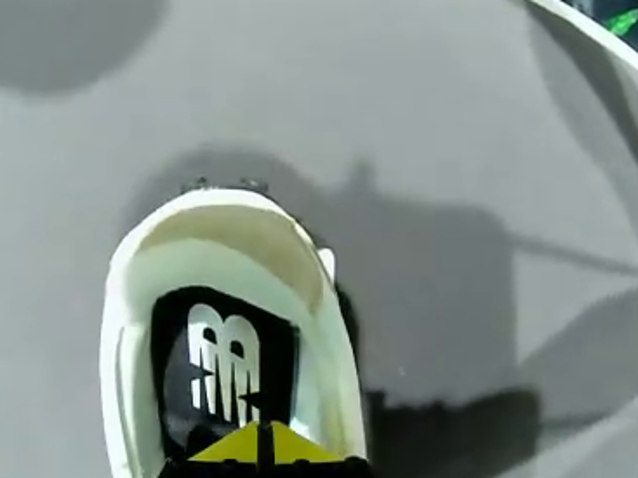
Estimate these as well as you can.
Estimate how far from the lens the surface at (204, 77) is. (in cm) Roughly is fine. ~19cm
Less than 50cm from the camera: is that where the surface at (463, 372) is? Yes
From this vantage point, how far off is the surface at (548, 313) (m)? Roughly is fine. ~0.21m
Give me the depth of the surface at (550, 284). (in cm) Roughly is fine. ~21cm
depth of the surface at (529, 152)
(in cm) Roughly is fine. ~22cm
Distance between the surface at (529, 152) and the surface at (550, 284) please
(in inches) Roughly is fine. ~4in
